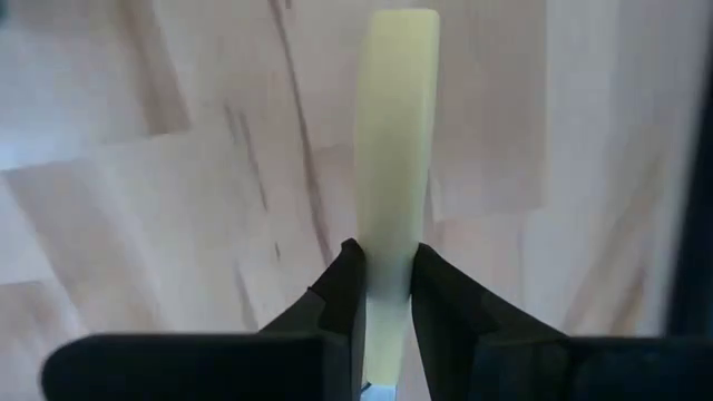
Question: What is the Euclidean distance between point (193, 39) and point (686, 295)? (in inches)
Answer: 8.8 in

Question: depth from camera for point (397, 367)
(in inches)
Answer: 4.5 in

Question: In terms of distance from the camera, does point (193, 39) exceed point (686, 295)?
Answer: no

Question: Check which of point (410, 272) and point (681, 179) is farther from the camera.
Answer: point (681, 179)

